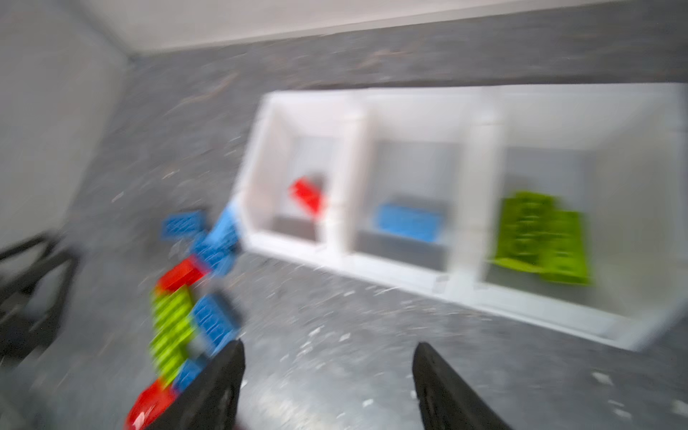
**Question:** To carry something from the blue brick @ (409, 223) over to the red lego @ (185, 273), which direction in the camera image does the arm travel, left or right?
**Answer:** Left.

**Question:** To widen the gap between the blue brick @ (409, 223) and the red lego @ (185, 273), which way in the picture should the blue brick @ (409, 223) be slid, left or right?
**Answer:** Right.

